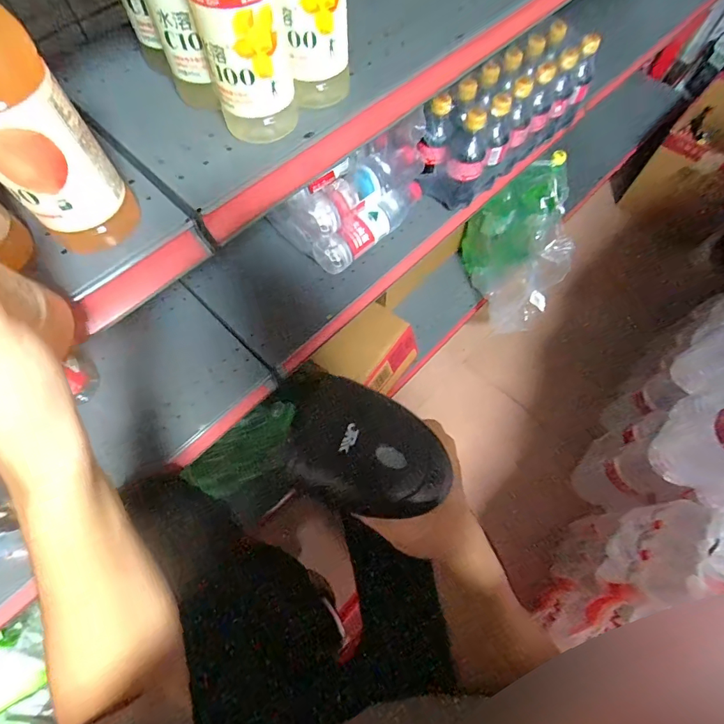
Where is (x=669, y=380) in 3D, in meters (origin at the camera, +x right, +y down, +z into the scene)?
(0.689, 0.041, 0.912)

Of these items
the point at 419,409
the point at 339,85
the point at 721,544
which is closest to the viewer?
the point at 339,85

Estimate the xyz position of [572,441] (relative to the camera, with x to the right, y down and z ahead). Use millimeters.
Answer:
(647, 244, 1251)

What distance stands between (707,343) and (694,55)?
1.55 metres

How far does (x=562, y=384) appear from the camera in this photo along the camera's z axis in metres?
1.22

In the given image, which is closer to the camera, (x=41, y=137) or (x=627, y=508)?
(x=41, y=137)

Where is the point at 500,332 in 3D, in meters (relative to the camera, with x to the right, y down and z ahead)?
(0.404, -0.086, 1.183)

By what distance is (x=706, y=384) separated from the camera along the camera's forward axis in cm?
84.7

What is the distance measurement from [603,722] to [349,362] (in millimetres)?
731

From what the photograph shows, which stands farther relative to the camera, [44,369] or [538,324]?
[538,324]

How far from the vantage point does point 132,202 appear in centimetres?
32.3

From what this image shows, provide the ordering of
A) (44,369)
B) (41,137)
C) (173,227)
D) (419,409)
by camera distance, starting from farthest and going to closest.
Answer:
(419,409) → (173,227) → (41,137) → (44,369)

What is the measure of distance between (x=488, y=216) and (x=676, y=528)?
2.458ft

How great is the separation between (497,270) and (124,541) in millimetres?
1006

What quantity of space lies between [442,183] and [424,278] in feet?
1.57

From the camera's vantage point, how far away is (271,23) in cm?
28.6

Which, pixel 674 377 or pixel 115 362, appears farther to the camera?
pixel 674 377

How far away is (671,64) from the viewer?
1636mm

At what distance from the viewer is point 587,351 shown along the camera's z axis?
1.13 m

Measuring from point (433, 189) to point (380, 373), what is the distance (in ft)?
1.21

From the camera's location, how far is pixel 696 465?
29.18 inches

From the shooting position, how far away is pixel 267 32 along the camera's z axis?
28.9cm

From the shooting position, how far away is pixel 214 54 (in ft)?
0.97
